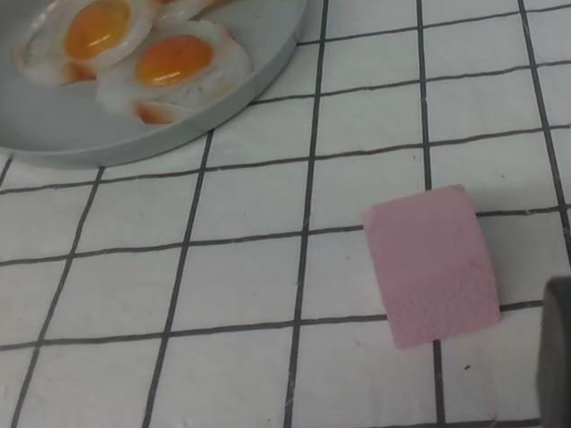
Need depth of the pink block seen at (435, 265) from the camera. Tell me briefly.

Around 247 mm.

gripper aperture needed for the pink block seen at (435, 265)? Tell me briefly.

Close to 36 mm.

